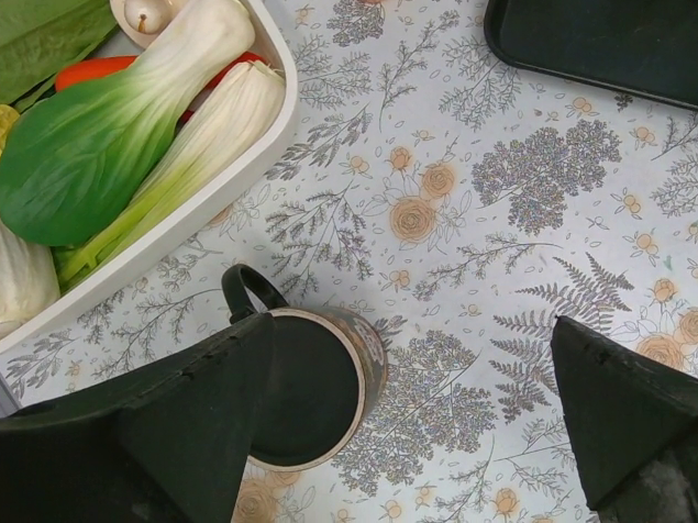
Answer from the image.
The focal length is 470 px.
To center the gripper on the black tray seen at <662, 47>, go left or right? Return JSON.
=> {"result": "right"}
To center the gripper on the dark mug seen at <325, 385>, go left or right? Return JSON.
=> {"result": "left"}
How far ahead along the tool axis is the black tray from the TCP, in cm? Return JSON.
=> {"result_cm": 33.0}
